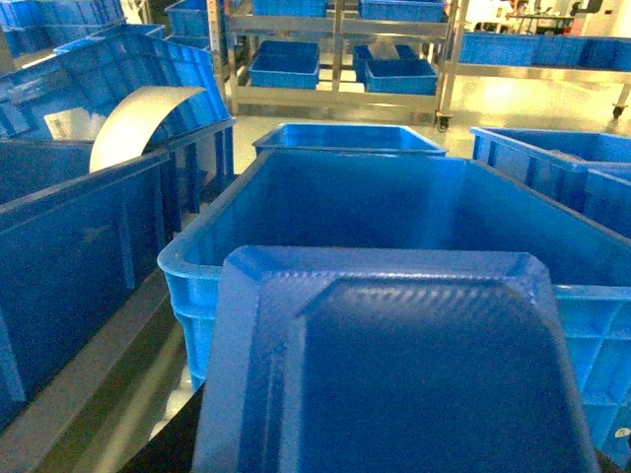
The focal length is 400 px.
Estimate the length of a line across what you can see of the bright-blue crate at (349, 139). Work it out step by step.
True span ~ 31.9 cm
Edges: (260, 138), (430, 140)
Span in pixels = sqrt((430 - 260)**2 + (140 - 138)**2) = 170 px
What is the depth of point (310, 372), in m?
0.07
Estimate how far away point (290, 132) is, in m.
1.01
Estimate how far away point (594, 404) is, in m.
0.24
